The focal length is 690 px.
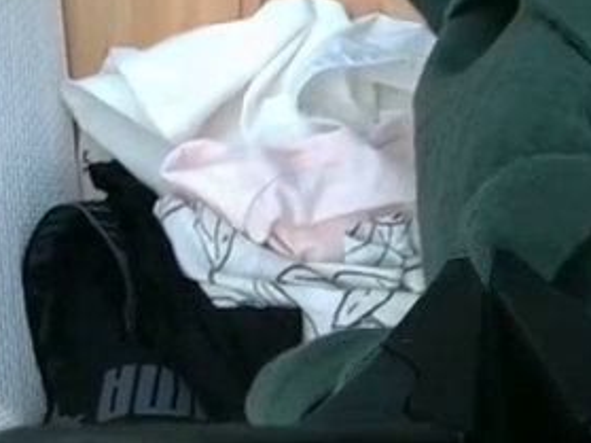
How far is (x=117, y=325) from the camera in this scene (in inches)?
13.67

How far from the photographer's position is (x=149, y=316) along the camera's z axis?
345mm

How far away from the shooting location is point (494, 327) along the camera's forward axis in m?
0.086

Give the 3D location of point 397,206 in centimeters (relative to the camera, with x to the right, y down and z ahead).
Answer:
(4.9, -0.7, 32.4)

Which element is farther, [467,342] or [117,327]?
[117,327]

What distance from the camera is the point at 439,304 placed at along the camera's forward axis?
8.5cm

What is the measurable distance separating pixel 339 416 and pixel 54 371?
1.069ft

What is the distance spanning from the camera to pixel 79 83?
40.5 cm

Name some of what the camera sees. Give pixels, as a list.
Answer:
- green garment (549, 263)

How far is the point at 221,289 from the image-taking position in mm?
341

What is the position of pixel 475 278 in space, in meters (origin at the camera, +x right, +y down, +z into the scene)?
(0.025, 0.008, 0.093)

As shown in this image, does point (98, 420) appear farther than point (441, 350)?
Yes

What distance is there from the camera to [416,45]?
350mm

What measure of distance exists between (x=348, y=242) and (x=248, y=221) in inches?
1.93

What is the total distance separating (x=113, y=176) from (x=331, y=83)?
0.134 metres

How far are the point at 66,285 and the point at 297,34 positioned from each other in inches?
6.75

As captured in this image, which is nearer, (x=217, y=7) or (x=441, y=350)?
(x=441, y=350)

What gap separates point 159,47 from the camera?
0.390 metres
